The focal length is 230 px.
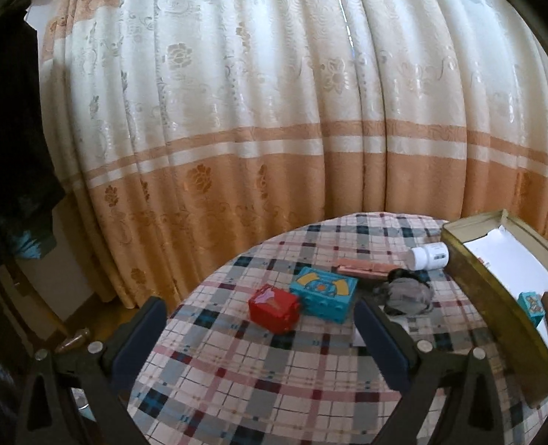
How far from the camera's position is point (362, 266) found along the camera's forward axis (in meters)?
0.22

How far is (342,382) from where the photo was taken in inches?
5.71

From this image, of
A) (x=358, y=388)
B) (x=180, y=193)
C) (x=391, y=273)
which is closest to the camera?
(x=358, y=388)

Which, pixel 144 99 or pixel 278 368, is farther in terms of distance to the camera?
pixel 144 99

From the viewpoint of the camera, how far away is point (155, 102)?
493 millimetres

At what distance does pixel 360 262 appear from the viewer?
0.23m

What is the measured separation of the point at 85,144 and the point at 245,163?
2.104ft

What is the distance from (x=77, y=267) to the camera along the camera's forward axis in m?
0.88

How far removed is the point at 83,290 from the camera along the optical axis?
35.68 inches

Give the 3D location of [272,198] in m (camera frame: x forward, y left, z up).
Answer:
(0.547, 0.003, 0.059)

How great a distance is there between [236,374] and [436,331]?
0.20 meters

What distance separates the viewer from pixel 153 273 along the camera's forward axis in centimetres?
78.7

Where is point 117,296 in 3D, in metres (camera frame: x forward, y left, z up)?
(1.001, 0.876, -0.409)

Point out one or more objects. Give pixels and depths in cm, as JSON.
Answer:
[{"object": "red block", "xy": [274, 307], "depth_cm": 19.7}, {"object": "plaid table", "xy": [251, 388], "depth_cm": 14.6}, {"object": "brown flat bar", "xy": [364, 268], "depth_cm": 21.9}, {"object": "crumpled grey cloth", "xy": [409, 294], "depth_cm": 17.1}, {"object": "white pill bottle", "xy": [431, 256], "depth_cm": 23.7}]

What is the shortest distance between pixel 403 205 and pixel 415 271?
0.21 metres

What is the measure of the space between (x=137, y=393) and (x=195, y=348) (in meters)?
0.07

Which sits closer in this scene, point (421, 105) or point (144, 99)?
point (421, 105)

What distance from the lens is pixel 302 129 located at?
16.82 inches
